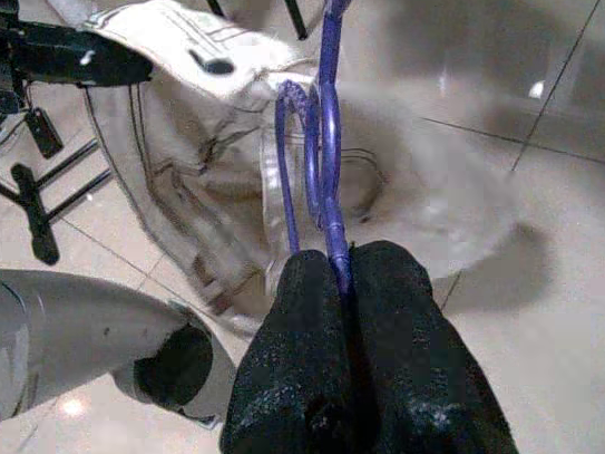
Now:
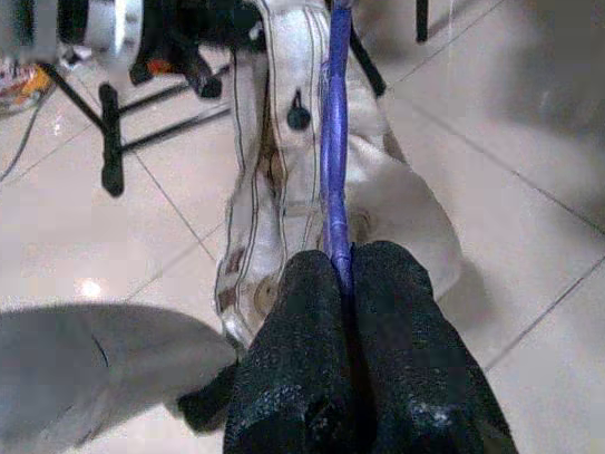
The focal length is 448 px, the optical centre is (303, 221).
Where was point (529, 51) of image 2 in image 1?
[398, 18]
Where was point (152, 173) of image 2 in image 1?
[83, 230]
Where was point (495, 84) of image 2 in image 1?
[377, 52]
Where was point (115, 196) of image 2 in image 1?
[51, 263]
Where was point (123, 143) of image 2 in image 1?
[47, 212]
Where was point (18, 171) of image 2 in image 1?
out of view
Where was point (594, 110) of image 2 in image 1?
[467, 48]
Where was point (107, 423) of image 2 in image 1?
[41, 377]
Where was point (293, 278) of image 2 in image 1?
on the gripper
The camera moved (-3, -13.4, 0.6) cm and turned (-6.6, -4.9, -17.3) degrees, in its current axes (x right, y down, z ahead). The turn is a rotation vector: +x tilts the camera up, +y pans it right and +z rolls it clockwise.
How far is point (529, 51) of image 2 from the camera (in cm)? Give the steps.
Same point in image 1: (398, 18)
Lens distortion: small
Corrected for the turn = (398, 18) rotated by (6.6, 4.9, 17.3) degrees = (515, -6)
Shift in y = -6 - 51 = -57 px
Pixels from centre = -6 - 221 = -227 px
Depth = (focal length × move down - pixels from centre × move ahead) / shift = (448 × (-13.4) - (-227) × 0.6) / (-57) = (-6003.2 - (-136.2)) / (-57) = -5867 / (-57) = 102.9 cm
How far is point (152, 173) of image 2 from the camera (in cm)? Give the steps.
Same point in image 1: (83, 230)
Lens distortion: small
Corrected for the turn = (83, 230) rotated by (6.6, 4.9, 17.3) degrees = (141, 121)
Shift in y = 121 - 173 = -52 px
Pixels from centre = 121 - 221 = -100 px
Depth = (focal length × move down - pixels from centre × move ahead) / shift = (448 × (-13.4) - (-100) × 0.6) / (-52) = (-6003.2 - (-60)) / (-52) = -5943.2 / (-52) = 114.3 cm
